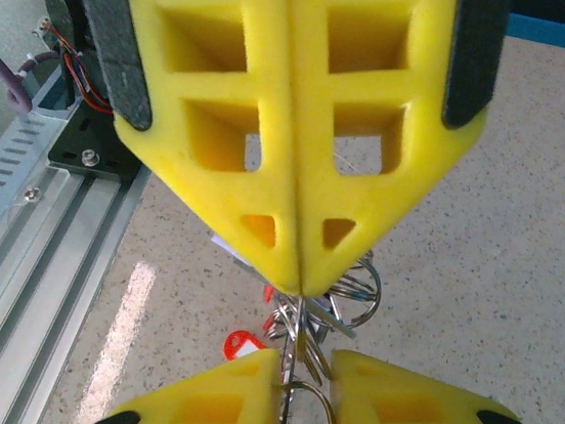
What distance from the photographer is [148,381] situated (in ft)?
0.831

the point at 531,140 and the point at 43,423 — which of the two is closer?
the point at 43,423

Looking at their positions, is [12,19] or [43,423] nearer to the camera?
[43,423]

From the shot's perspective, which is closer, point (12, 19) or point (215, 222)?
point (215, 222)

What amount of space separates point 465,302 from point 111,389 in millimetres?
256

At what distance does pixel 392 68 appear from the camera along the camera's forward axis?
6.3cm

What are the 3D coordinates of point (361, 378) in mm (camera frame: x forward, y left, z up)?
(74, -15, -31)

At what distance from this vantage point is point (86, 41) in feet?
0.972

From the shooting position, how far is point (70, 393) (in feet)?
0.807

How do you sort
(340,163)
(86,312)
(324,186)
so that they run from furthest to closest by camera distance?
(340,163), (86,312), (324,186)

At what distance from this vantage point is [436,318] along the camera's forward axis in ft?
0.959

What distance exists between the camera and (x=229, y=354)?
10.41 inches

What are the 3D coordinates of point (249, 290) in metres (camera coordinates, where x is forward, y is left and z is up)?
(0.292, 0.024, -0.057)

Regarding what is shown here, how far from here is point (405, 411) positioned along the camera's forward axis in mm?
71

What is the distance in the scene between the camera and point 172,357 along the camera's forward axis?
0.262 meters

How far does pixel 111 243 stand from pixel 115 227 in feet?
0.044

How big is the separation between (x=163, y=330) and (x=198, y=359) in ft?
0.103

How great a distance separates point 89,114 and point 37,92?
6.8 centimetres

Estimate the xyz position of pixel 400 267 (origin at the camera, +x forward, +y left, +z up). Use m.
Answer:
(0.313, -0.094, -0.044)

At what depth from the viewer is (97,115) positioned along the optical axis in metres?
0.357

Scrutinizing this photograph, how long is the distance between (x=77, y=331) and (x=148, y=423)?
0.240m

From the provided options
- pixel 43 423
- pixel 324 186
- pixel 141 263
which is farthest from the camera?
pixel 141 263

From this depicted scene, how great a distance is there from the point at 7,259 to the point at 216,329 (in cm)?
15.7
